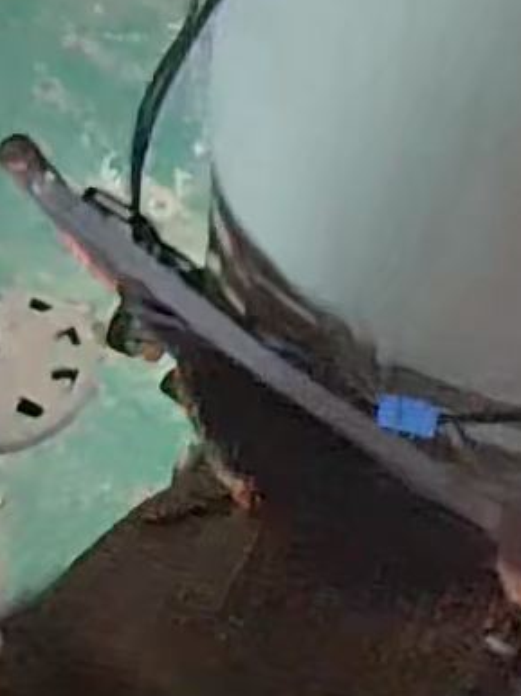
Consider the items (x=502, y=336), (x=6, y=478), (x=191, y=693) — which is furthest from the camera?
(x=6, y=478)

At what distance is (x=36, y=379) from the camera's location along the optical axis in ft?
5.40

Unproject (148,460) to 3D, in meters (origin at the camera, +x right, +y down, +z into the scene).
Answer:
(-0.158, 0.161, 1.589)

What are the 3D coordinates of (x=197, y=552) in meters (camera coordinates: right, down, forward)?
(-0.068, 0.222, 1.205)

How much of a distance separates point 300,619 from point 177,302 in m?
0.62

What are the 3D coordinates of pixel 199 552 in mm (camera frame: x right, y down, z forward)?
(-65, 221, 1195)

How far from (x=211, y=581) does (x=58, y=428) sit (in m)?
0.54

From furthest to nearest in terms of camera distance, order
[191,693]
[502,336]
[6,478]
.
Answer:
[6,478]
[191,693]
[502,336]

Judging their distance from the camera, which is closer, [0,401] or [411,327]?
[411,327]

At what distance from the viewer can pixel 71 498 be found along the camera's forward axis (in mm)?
1570

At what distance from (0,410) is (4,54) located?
720mm

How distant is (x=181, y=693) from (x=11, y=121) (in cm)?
119.3

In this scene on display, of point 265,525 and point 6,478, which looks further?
point 6,478

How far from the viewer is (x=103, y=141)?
2.03 meters

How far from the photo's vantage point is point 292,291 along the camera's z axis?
613 millimetres

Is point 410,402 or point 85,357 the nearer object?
point 410,402

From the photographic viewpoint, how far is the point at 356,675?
1.12 m

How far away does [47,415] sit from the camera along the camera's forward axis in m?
1.63

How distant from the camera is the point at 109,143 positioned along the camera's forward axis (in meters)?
2.03

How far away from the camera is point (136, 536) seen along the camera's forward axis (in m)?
1.35

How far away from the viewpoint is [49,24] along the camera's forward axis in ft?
6.96

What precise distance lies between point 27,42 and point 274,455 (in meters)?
1.19

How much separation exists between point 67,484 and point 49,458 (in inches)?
2.00
